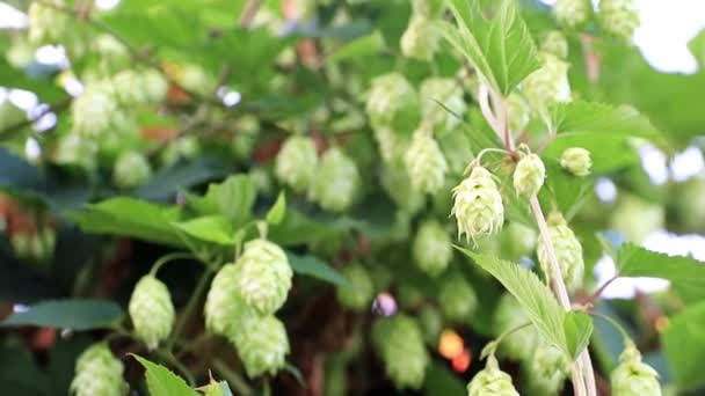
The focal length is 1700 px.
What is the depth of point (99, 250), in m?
0.990
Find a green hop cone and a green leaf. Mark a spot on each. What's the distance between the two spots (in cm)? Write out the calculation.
Green hop cone: at (562, 251), depth ≈ 71.2 cm
Green leaf: at (131, 220), depth ≈ 83.9 cm
Gap across the image ≈ 19.8 cm
Depth gap = 83.9 - 71.2 = 12.7 cm
Distance = √(gap across the image² + depth gap²) = √(19.8² + 12.7²) = 23.5 cm
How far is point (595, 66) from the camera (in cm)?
110.6
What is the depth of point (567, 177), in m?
0.753
